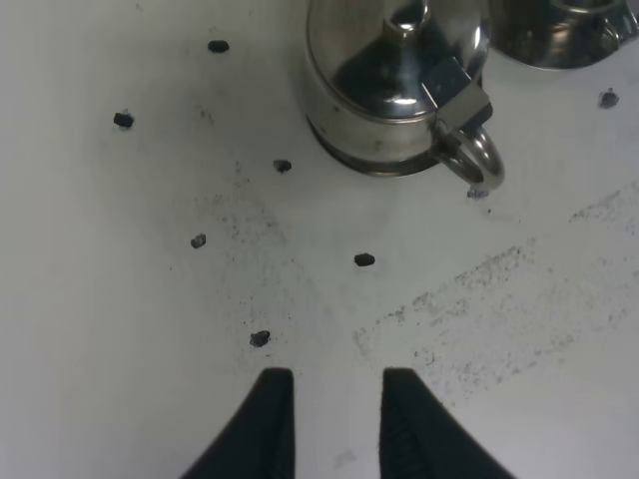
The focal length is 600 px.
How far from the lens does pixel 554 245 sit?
31.2cm

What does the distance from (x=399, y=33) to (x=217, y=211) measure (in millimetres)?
141

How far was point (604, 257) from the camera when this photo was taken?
12.22 inches

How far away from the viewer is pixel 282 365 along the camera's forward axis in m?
0.315

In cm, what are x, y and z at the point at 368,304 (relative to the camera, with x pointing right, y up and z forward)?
(2.3, -3.3, 31.5)

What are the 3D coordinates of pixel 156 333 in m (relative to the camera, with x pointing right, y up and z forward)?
(-0.089, -0.049, 0.320)

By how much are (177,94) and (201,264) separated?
94 mm

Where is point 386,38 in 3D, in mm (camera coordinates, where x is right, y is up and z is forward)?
(24, 78, 234)

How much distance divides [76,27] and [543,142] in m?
0.262

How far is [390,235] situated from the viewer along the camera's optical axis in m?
0.317

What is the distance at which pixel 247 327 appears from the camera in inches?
12.51

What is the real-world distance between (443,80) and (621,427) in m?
0.196

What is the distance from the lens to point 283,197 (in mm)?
323

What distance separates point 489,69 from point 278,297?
165mm

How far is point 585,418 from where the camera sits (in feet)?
0.996

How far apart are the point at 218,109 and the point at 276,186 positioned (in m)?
0.053

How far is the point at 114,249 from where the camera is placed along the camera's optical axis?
32.6cm

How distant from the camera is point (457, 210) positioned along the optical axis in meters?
0.317
